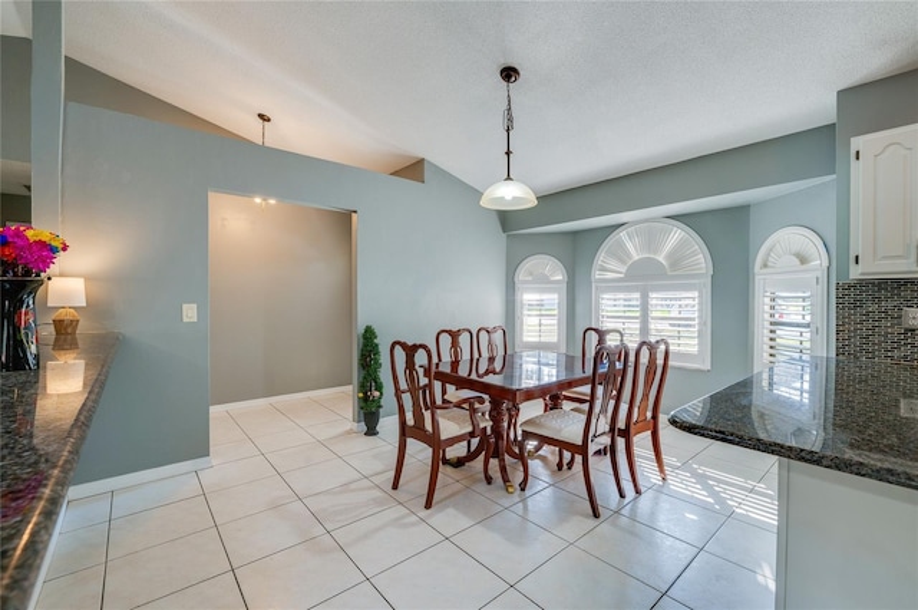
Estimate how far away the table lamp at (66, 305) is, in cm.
251.2
